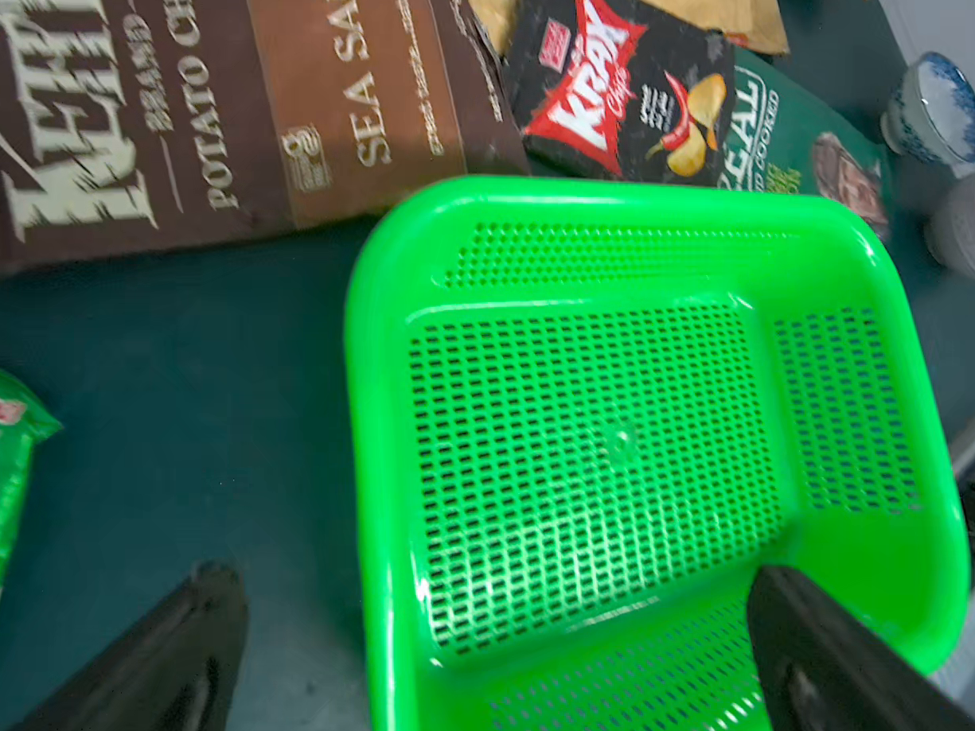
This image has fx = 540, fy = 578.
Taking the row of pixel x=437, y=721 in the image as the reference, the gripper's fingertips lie above it.
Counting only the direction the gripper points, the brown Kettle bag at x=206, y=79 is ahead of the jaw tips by 23.2 centimetres.
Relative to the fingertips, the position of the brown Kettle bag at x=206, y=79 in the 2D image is higher.
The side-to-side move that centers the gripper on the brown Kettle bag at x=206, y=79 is 15.1 centimetres left.
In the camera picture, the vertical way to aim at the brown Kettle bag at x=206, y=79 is up.
